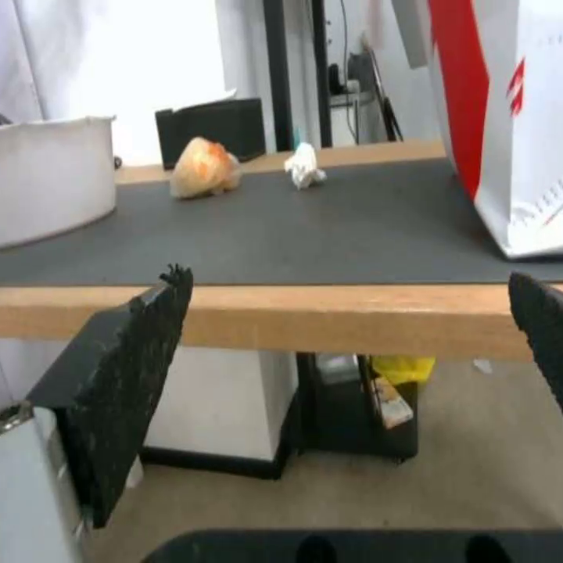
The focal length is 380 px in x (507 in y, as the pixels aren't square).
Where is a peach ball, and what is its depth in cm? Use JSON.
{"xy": [206, 176], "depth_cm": 51.1}
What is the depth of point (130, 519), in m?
1.098
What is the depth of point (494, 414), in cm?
131.7
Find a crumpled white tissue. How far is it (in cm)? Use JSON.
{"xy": [304, 167], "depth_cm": 49.3}
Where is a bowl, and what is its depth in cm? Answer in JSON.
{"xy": [23, 192], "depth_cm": 40.5}
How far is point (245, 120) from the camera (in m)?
0.839
